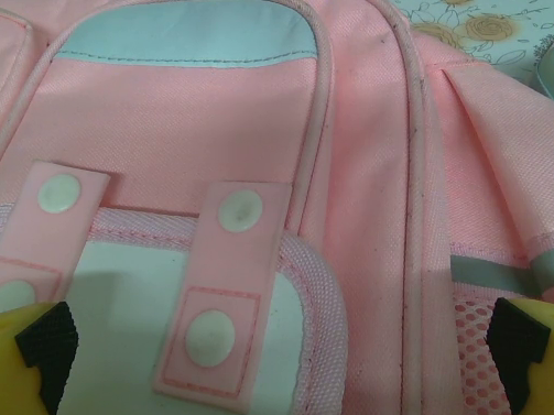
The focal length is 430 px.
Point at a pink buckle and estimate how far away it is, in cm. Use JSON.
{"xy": [210, 355], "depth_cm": 10.1}
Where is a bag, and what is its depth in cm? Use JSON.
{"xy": [260, 105], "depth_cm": 14.3}
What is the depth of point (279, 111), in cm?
14.0
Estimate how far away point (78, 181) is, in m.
0.13
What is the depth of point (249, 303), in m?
0.10
